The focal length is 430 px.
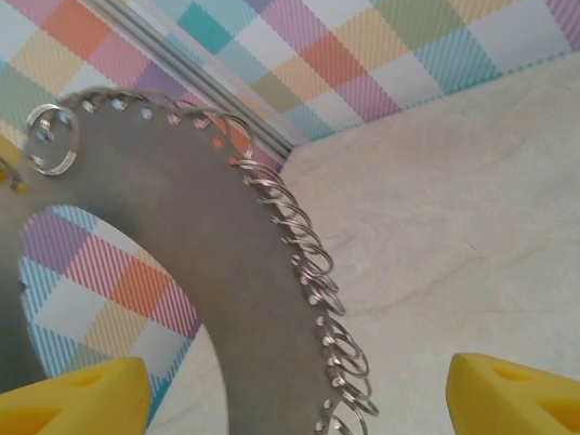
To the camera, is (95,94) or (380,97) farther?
(380,97)

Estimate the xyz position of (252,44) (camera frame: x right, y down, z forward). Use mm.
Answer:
(-65, -301, 739)

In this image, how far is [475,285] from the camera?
407 millimetres

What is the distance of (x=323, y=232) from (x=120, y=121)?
20.91 inches

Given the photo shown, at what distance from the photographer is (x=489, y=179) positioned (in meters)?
0.467

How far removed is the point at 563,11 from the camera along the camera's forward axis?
46.6cm

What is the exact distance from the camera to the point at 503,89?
53.3 centimetres

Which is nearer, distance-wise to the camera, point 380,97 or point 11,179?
point 11,179

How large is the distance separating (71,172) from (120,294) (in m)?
0.703

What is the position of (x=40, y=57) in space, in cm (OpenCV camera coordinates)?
(-43.5, -27.9, 73.4)

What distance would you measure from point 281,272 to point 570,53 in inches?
20.36

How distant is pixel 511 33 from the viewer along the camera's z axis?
513 mm

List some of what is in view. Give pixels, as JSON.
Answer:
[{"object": "ring", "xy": [166, 237]}]

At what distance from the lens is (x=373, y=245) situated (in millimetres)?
554

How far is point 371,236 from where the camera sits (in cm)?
56.7

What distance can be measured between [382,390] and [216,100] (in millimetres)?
683

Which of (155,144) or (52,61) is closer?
(155,144)

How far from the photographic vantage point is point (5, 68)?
2.313 ft
